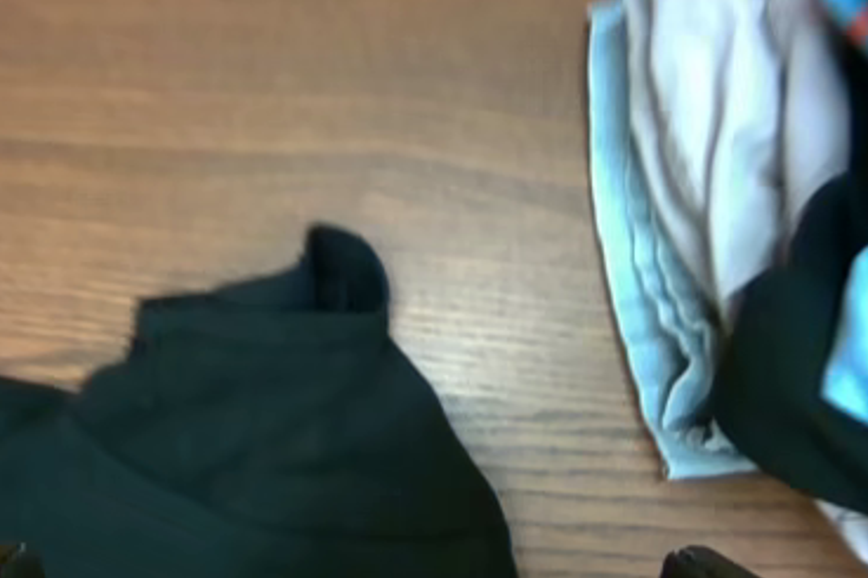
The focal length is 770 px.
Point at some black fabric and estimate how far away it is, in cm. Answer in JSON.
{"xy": [824, 451], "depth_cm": 20.8}
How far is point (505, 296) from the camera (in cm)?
31.6
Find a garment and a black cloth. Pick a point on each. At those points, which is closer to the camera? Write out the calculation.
Garment: pixel (737, 88), depth ≈ 24.2 cm
Black cloth: pixel (244, 496), depth ≈ 30.6 cm
Depths: 24.2 < 30.6
Closer to the camera: garment
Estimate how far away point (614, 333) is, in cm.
30.8
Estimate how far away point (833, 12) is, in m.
0.229
